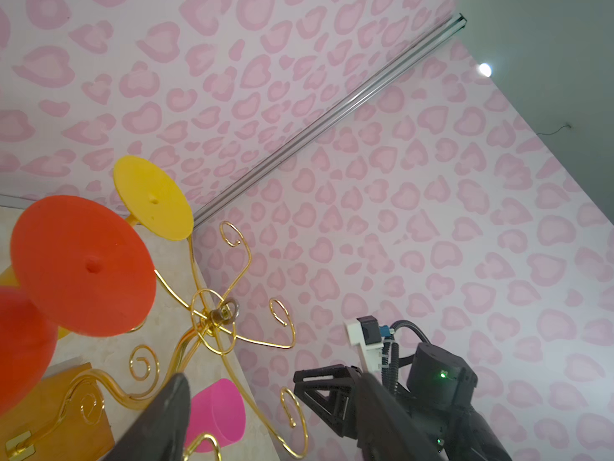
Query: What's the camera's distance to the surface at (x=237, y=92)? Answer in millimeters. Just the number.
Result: 564
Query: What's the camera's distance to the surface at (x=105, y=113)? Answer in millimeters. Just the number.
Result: 428
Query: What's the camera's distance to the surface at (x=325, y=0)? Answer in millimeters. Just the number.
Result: 516
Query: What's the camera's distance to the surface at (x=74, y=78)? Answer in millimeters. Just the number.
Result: 357
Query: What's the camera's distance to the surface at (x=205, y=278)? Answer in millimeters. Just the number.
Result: 901
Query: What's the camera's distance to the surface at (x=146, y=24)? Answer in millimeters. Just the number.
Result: 363
